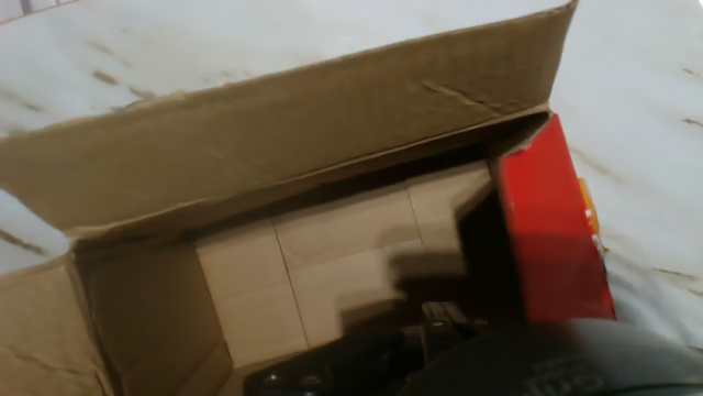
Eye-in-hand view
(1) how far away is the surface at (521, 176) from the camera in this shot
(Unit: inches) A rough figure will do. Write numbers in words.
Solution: Eight inches
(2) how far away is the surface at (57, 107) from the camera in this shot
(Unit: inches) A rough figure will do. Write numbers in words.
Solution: Fourteen inches
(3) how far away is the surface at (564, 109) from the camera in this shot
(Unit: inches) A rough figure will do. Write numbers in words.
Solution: Fourteen inches
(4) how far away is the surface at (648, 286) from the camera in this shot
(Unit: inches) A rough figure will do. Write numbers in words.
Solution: Fourteen inches
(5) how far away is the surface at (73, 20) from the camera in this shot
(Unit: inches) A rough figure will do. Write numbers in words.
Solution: Fourteen inches
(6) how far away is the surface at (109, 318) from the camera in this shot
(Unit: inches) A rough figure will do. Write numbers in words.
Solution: Nine inches
